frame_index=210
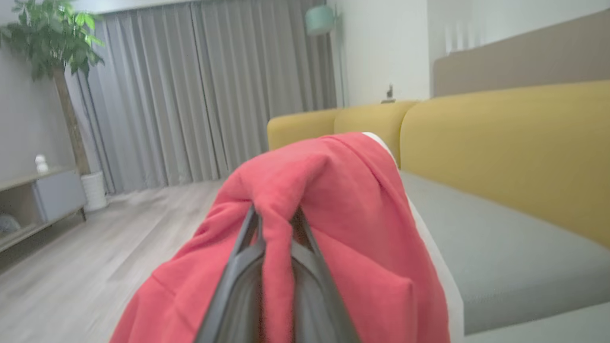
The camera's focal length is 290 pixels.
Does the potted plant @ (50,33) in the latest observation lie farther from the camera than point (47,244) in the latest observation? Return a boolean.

True

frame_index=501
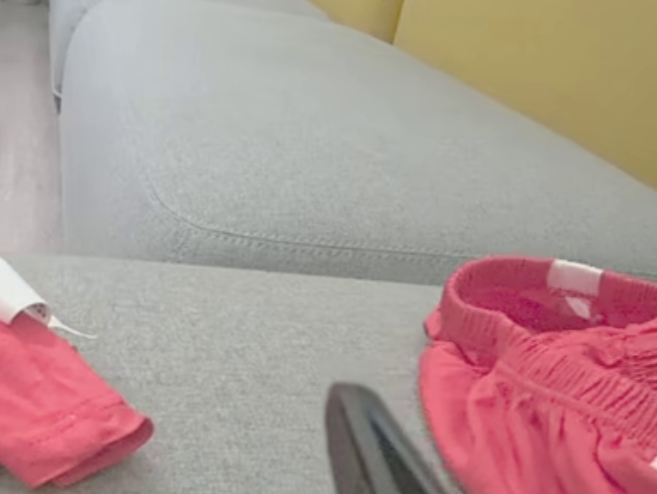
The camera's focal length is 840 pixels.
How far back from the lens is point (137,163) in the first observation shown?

3.36 m

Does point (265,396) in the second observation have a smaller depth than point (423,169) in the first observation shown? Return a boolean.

True

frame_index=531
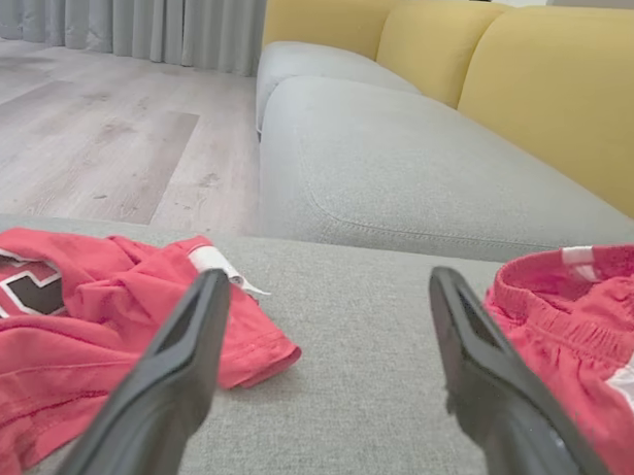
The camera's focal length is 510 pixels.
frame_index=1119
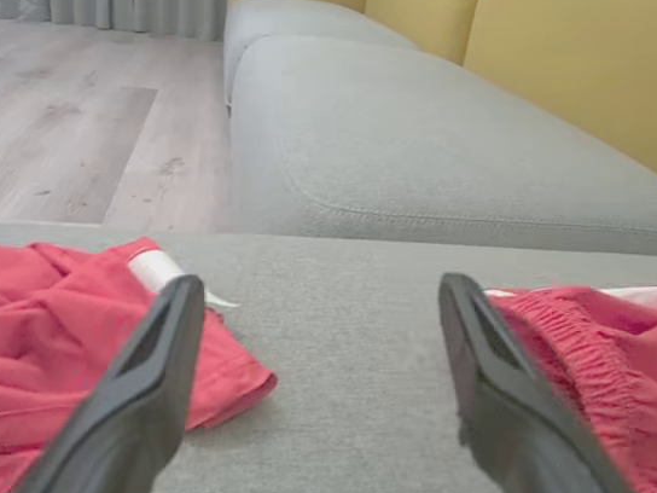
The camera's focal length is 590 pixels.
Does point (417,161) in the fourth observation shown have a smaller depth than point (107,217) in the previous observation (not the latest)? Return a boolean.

True

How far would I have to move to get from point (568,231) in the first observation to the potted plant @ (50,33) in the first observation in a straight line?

3.35 m

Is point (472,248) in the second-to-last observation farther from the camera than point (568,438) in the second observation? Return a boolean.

True

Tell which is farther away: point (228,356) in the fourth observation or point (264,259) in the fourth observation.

Point (264,259) in the fourth observation

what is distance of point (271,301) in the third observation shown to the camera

0.33 m

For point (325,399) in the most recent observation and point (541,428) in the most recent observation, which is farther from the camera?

Point (325,399) in the most recent observation

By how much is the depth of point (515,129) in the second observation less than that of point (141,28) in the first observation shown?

2.16 m

